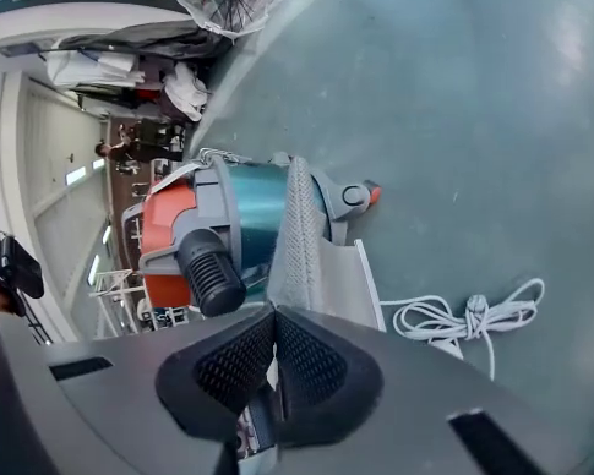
<question>100 cm — is the point at (x=263, y=56) closer than that to the camera? True or false?</question>
<answer>True</answer>
<question>please estimate depth for the point at (x=148, y=125)
Tell me briefly.</question>
<answer>Depth: 241.6 cm.</answer>
<question>For this image, determine the depth of the point at (x=428, y=314). Tell me briefly.</question>
<answer>About 34.2 cm.</answer>
<question>From the camera, how far is the point at (x=187, y=137)? Tell me briefly.</question>
<answer>About 182.3 cm.</answer>
